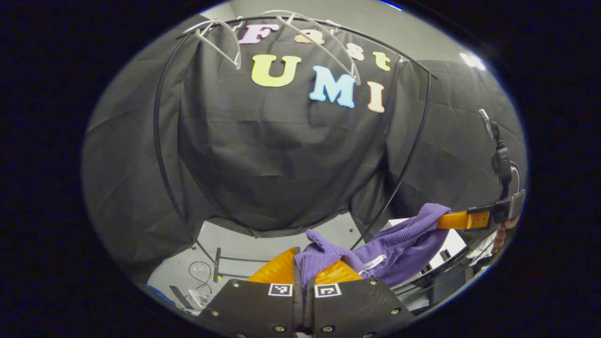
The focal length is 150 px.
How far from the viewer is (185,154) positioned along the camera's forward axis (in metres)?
0.813

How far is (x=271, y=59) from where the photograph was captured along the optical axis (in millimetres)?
717

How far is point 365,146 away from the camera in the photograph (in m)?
1.024

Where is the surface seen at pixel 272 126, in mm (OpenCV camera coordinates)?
(-160, -296, 824)

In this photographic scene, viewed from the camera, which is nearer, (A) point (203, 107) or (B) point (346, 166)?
(A) point (203, 107)

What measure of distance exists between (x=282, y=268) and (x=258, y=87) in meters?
0.971

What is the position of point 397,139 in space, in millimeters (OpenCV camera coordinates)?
(748, -276, 946)

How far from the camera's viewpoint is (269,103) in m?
0.793

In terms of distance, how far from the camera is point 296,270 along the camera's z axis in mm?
89

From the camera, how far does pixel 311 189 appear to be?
1012 mm

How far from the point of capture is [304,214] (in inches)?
42.58

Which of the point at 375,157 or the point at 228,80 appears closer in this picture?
the point at 228,80

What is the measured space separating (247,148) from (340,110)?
65.6 cm

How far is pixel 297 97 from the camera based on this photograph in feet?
2.673

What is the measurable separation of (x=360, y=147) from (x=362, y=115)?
0.269 meters

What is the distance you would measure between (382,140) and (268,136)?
879 millimetres

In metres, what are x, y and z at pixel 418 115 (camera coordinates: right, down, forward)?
(0.856, -0.459, 0.760)

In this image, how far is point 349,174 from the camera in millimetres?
1075

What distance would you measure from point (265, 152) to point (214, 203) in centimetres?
63.6

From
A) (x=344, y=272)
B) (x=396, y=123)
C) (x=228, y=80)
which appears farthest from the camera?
(x=396, y=123)

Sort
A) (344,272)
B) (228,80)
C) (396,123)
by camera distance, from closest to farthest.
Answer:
(344,272) → (228,80) → (396,123)

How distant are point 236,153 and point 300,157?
39.2cm
